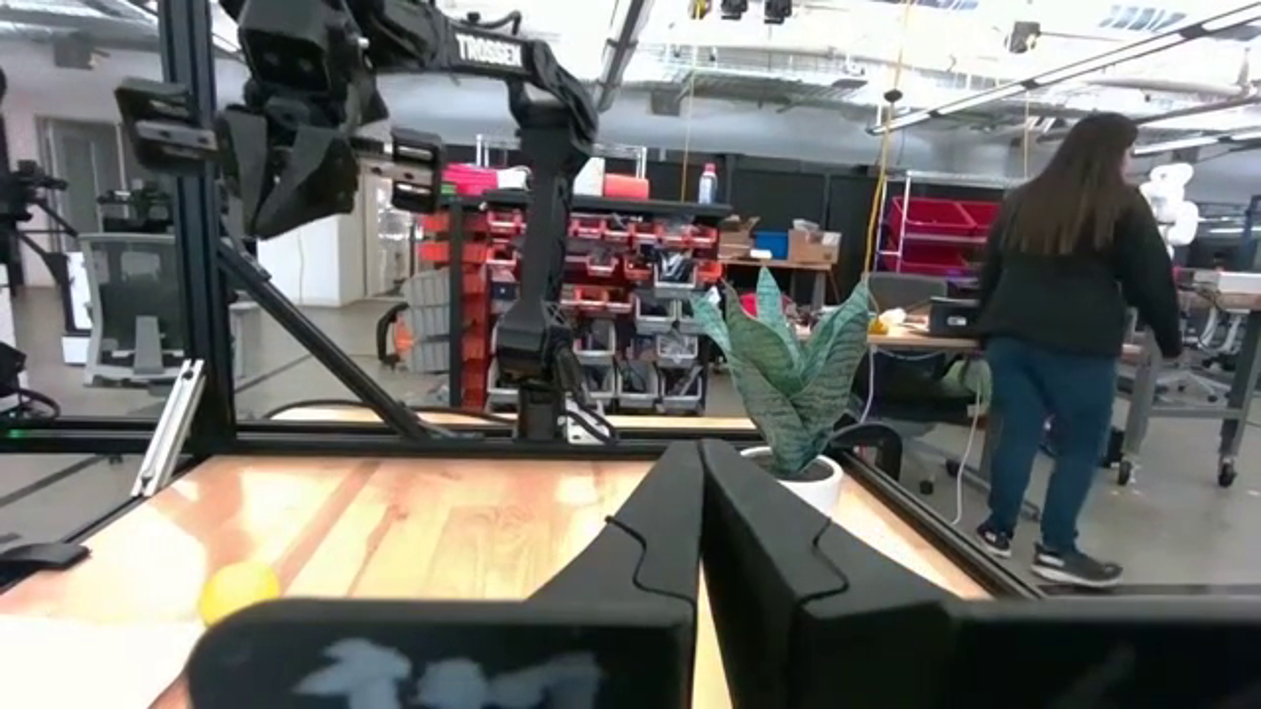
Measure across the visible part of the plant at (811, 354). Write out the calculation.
Physical span ≈ 11.1 cm
Edges: (738, 391), (867, 327)
Apparent span = √((867 - 738)² + (391 - 327)²) = 144 px
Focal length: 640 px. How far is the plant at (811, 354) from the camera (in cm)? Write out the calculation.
Distance from the camera = focal length · physical span / apparent span = 640 · 11.1 / 144 = 49.3 cm
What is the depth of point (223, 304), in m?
0.685
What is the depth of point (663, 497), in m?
0.081
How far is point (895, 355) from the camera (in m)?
2.860
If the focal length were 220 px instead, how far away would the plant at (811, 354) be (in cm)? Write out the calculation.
Distance from the camera = focal length · physical span / apparent span = 220 · 11.1 / 144 = 17.0 cm
